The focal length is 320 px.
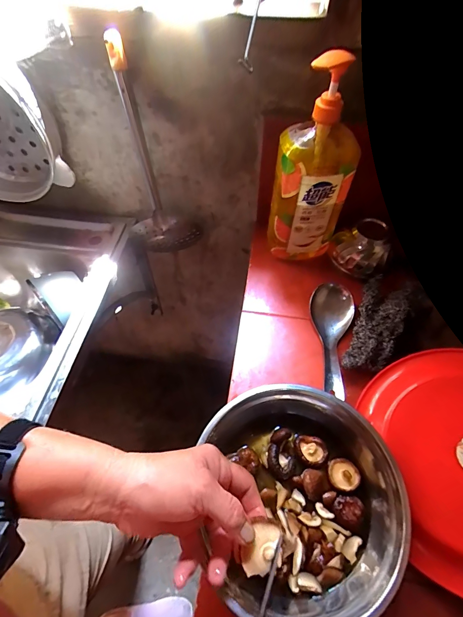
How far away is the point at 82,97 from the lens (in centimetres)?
50.6

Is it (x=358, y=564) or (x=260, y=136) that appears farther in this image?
(x=260, y=136)

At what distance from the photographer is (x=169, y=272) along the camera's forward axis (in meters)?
0.825

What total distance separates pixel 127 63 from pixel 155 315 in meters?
0.668

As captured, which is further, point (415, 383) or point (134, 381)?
point (134, 381)

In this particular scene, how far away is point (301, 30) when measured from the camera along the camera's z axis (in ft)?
1.292

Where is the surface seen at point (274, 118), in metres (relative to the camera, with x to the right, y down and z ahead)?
(0.067, -0.293, 0.498)

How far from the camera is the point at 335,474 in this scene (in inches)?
14.65

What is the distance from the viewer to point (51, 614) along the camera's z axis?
0.393 m

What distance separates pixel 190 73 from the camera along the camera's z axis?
0.480 metres

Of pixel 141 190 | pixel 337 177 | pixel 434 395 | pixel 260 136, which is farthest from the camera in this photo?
pixel 141 190

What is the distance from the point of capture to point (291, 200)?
483 millimetres

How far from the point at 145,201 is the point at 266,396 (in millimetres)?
473

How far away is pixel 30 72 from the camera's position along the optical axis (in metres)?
0.478

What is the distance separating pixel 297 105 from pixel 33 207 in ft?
1.868

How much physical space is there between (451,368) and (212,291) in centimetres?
56.5

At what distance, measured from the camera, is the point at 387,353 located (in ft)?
1.498

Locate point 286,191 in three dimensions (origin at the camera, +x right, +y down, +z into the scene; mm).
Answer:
(81, -170, 470)

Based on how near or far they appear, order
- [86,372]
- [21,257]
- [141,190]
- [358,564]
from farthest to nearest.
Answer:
[86,372] → [21,257] → [141,190] → [358,564]

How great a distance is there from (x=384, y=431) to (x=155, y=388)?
3.505 ft

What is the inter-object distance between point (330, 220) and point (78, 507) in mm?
481

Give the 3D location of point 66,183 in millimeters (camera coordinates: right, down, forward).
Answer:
(-301, -227, 586)

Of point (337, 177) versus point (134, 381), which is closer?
point (337, 177)
